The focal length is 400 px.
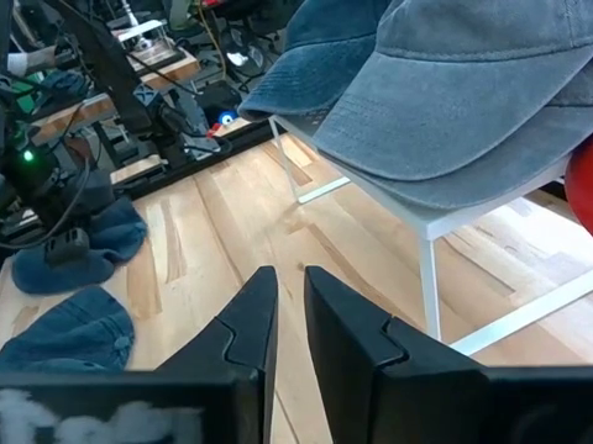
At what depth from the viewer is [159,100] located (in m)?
0.68

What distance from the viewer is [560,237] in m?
0.41

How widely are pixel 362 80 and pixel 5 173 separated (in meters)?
0.44

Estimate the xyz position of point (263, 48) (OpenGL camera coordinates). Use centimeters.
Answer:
(-43.0, 221.9, -509.4)

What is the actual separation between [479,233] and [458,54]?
259 millimetres

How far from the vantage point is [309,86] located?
352 mm

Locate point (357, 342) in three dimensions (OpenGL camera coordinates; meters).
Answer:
(0.010, -0.021, -0.071)

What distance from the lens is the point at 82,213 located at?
54.5 centimetres

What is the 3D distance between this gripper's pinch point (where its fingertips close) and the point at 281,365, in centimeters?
29.4

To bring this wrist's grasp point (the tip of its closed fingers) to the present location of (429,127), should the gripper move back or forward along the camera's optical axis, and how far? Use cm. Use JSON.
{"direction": "forward", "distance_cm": 11.9}

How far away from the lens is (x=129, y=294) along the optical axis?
1.710 ft

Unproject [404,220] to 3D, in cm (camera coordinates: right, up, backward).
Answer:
(6.8, 0.1, -26.6)

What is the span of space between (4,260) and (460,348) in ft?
2.50

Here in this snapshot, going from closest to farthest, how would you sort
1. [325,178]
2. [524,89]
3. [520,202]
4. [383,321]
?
[383,321]
[524,89]
[520,202]
[325,178]

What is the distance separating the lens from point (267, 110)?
0.37 m

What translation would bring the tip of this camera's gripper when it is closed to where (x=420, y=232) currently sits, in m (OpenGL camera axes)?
(0.076, 0.012, -0.147)

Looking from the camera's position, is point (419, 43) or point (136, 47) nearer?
point (419, 43)

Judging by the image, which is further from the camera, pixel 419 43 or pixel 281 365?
pixel 281 365

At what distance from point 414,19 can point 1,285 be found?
0.72 metres

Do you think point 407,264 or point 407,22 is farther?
point 407,264

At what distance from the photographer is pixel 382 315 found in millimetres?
79

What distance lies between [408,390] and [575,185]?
239 millimetres

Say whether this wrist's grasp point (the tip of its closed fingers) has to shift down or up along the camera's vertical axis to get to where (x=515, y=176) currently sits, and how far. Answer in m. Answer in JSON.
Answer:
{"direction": "up", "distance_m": 0.042}

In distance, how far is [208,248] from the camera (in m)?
0.56

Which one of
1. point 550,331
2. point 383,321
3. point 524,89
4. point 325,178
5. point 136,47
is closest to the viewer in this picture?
point 383,321

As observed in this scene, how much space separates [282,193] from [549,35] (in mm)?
435

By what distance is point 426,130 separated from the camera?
0.23 meters
